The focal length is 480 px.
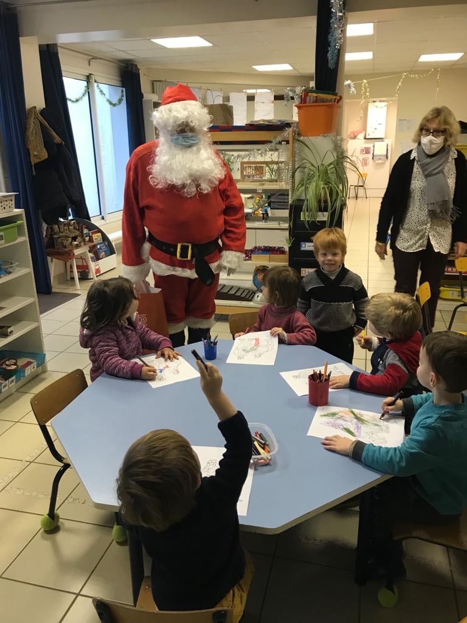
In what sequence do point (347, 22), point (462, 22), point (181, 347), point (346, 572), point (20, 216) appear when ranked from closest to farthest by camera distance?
1. point (346, 572)
2. point (181, 347)
3. point (20, 216)
4. point (347, 22)
5. point (462, 22)

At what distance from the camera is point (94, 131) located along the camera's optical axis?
6852 millimetres

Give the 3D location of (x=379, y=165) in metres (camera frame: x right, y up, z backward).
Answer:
(3.49, 3.49, -11.52)

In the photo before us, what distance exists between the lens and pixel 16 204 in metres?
4.84

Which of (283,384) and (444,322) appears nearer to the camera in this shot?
(283,384)

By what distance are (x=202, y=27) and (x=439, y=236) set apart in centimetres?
302

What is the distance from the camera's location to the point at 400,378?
1771mm

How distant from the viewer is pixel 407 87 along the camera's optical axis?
1002 cm

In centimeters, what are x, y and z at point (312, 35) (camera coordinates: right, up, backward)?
(94, 328, -575)

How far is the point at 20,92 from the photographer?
15.3ft

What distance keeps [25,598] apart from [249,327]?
4.98 ft

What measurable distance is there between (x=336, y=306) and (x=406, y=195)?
1.15 m

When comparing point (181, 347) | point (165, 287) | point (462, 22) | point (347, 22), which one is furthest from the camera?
point (462, 22)

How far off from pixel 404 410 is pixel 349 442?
297mm

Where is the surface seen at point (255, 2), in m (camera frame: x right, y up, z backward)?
(0.19, 2.70, -4.23)

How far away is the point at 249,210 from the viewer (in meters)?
4.20

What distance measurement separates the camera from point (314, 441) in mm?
1486

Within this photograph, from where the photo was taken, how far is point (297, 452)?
4.71ft

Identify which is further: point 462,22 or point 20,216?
point 462,22

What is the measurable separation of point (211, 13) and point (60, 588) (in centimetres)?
450

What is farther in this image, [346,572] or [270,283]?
[270,283]

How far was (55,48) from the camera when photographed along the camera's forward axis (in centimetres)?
525

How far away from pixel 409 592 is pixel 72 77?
655 cm
